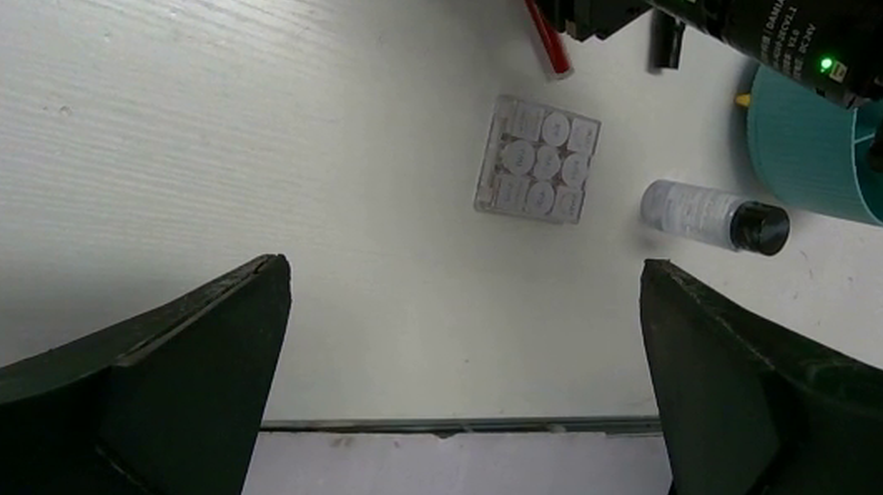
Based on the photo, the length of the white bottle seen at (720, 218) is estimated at 9.4 centimeters.
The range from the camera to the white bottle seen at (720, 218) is 38.7 centimeters.
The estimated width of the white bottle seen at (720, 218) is 3.3 centimeters.
